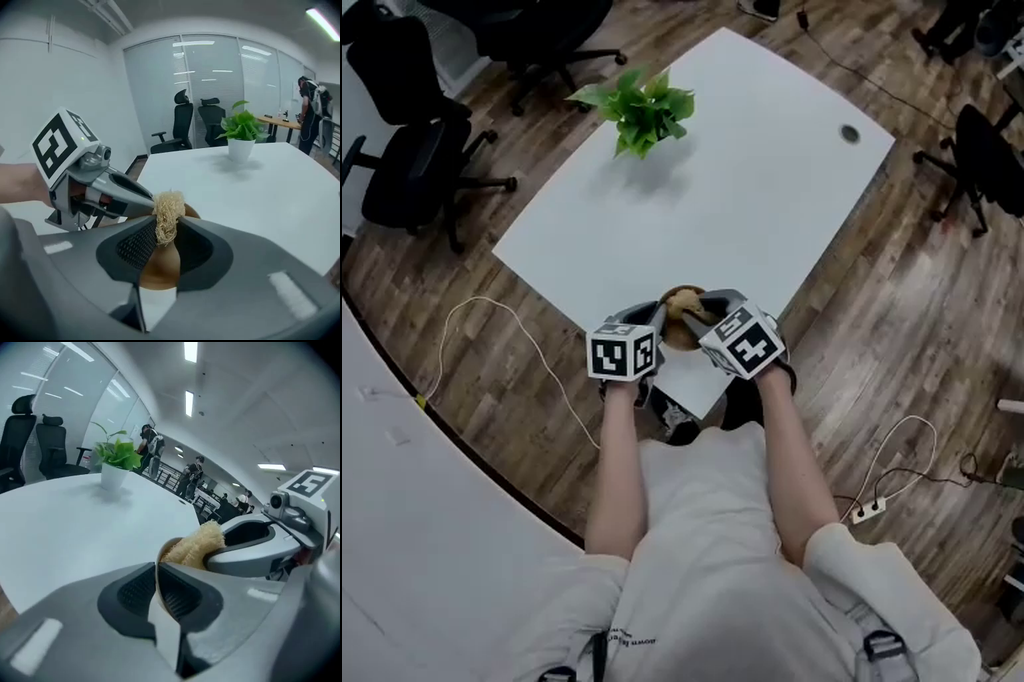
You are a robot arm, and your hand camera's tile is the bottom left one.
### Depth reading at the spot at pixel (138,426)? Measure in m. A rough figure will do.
2.5 m

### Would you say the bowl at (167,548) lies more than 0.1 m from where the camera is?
yes

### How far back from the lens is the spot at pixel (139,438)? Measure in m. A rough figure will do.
3.0 m

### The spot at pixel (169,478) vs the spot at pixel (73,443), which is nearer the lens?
the spot at pixel (73,443)

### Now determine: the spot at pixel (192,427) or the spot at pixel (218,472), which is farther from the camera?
the spot at pixel (218,472)

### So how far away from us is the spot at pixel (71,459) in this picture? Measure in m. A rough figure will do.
1.2 m

